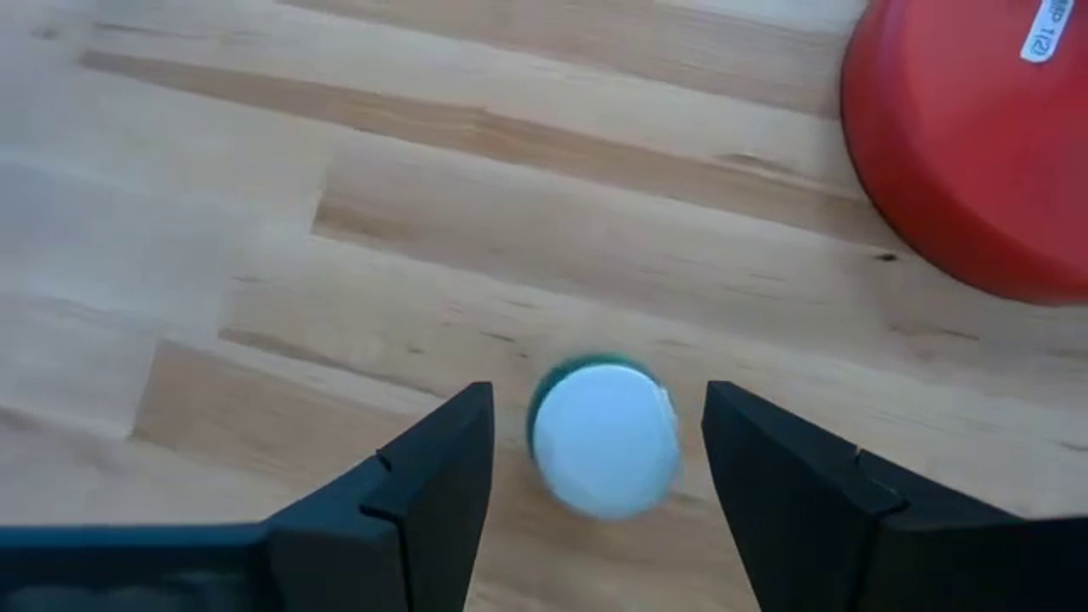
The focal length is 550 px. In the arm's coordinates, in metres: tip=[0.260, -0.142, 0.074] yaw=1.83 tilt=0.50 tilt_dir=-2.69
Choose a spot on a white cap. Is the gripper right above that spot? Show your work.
White cap: pixel (606, 449)
Where the gripper would land: (608, 400)
Offset right in the picture ≈ 0.000 m
Offset up in the picture ≈ -0.008 m
Picture right, in the arm's axes = (cos(yaw), sin(yaw)) = (cos(1.83), sin(1.83)) = (-0.256, 0.967)
Picture up, in the arm's axes = (-sin(yaw), cos(yaw)) = (-0.967, -0.256)
Move = offset right × picture right + offset up × picture up = 0.000 × (-0.256, 0.967) + (-0.008) × (-0.967, -0.256) = (0.008, 0.002) m
New position = tip + move = (0.260, -0.142) + (0.008, 0.002) = (0.268, -0.140) m
Distance to move = √(0.008² + 0.002²) = 0.008 m
Lined up (within 0.02 m)? 0.008 < 0.02, so yes
